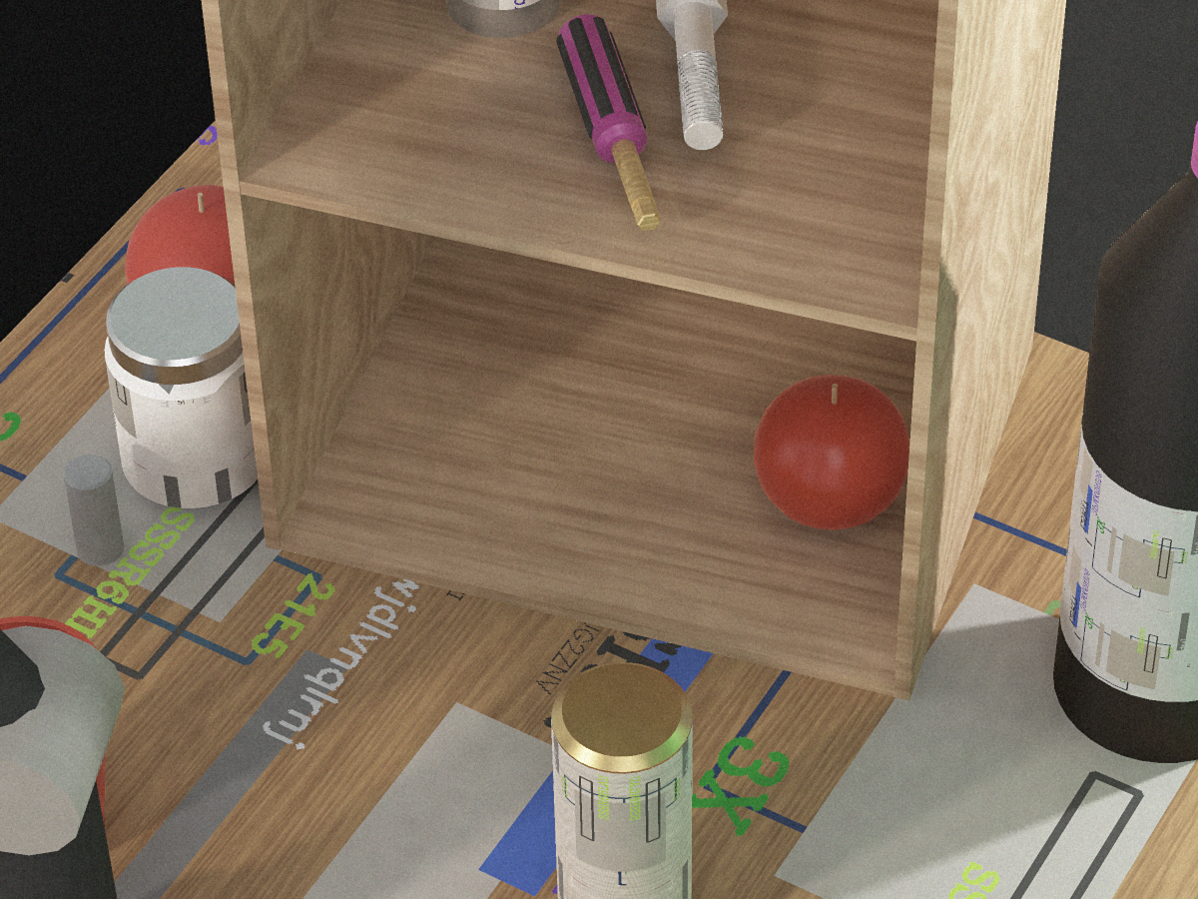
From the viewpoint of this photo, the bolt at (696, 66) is 152 centimetres away.
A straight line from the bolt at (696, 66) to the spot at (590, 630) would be 26 centimetres long.
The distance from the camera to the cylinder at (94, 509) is 164 centimetres.
